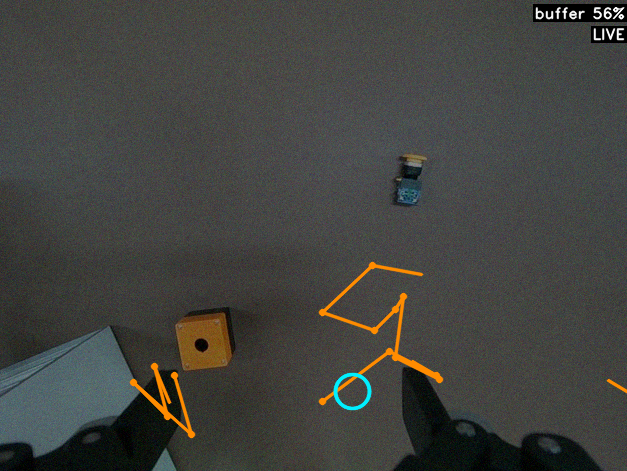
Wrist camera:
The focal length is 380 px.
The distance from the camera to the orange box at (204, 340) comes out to 60.2 cm.
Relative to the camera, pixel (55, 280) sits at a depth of 64.6 cm.
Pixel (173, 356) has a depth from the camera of 65.9 cm.
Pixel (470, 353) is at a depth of 65.2 cm.
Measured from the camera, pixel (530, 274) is 63.3 cm away.
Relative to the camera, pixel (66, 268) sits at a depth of 64.4 cm.
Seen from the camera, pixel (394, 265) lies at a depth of 63.5 cm.
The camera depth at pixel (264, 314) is 64.8 cm.
